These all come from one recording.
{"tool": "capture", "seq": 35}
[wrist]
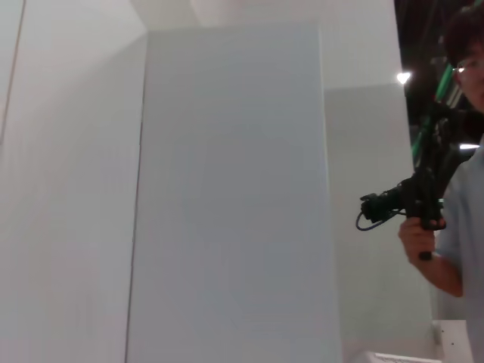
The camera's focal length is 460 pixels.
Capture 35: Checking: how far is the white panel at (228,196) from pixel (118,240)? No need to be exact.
roughly 9 inches
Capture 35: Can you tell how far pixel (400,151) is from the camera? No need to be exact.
roughly 77 inches
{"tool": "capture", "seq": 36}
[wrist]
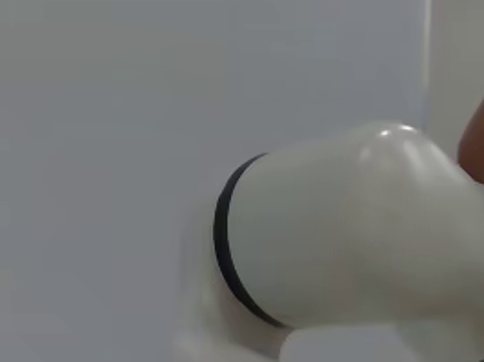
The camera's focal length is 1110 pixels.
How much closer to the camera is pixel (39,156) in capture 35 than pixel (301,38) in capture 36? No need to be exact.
13 inches
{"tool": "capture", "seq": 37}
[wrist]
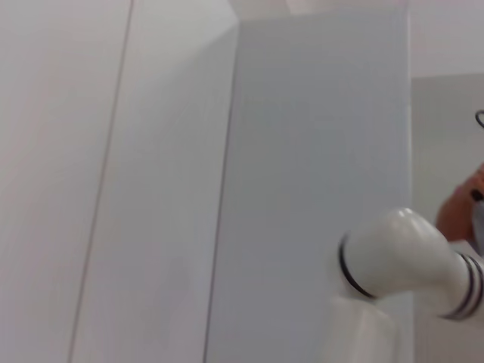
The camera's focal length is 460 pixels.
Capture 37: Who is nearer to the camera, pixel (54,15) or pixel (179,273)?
pixel (54,15)
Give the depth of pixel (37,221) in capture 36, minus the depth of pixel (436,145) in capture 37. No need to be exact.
-40 inches
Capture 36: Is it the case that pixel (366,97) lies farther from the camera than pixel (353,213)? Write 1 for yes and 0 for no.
1
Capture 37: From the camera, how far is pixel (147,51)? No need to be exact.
roughly 29 inches
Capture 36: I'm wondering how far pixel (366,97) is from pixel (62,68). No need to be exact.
roughly 10 inches
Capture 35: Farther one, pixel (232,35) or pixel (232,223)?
pixel (232,35)
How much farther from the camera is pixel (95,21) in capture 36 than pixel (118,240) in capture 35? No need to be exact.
5 inches
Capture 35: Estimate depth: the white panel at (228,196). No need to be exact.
roughly 35 inches
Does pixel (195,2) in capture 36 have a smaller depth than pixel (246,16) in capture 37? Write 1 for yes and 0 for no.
1
